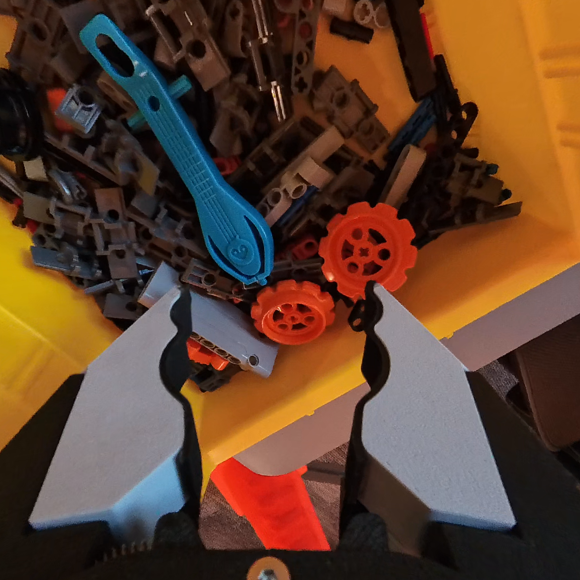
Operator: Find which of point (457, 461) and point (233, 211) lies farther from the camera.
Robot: That would be point (233, 211).
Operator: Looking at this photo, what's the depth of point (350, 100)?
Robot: That's 155 millimetres.
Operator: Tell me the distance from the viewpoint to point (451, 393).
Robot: 84 millimetres.
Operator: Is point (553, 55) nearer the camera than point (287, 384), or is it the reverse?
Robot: It's point (553, 55).
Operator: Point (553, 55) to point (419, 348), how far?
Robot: Just about 94 millimetres.
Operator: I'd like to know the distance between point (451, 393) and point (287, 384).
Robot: The distance is about 107 millimetres.
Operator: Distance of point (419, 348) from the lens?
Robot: It's 98 millimetres away.
